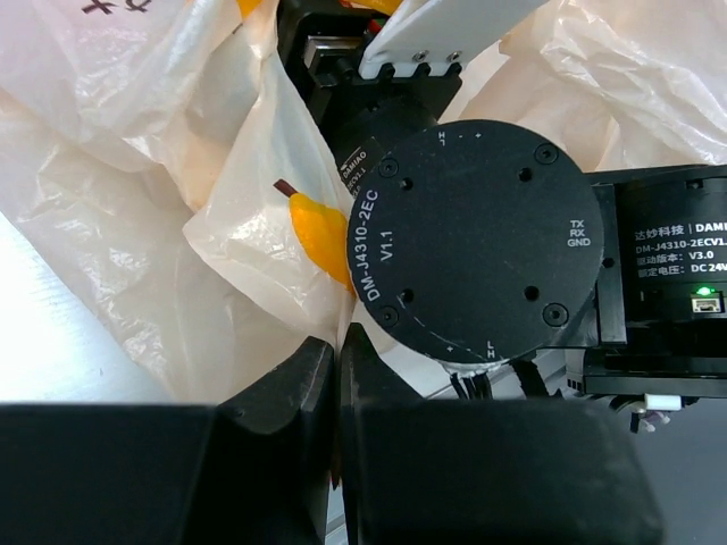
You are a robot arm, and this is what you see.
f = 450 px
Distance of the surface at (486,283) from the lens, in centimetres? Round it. 13cm
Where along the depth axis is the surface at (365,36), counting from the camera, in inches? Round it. 6in
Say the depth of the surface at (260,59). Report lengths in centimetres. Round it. 14cm
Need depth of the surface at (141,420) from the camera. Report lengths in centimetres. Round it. 3cm
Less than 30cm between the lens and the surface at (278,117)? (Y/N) Y
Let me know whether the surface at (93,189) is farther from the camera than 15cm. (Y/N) Y
